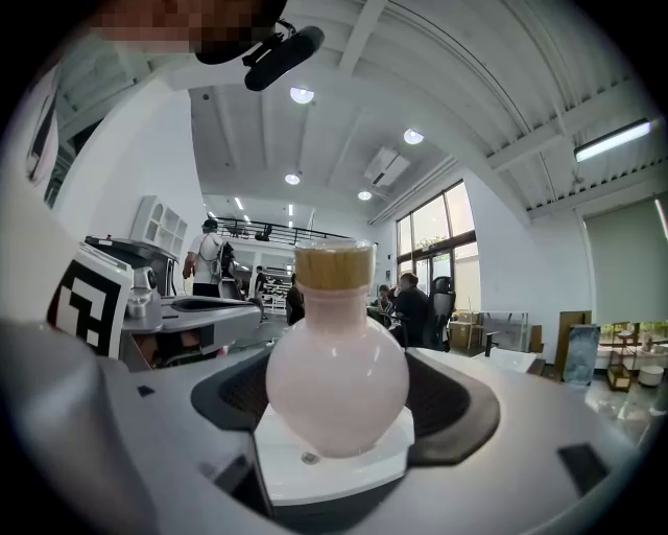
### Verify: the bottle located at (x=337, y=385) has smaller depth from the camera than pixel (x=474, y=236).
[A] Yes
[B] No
A

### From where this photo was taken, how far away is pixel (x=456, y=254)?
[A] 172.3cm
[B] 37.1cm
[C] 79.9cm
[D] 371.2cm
D

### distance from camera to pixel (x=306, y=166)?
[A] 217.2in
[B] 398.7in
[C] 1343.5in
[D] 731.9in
A

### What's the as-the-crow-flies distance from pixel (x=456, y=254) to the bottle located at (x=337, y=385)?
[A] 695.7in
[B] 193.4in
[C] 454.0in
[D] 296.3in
B

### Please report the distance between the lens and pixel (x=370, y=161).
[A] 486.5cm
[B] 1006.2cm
A

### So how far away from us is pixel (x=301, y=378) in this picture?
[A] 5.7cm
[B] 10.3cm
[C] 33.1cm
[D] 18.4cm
A

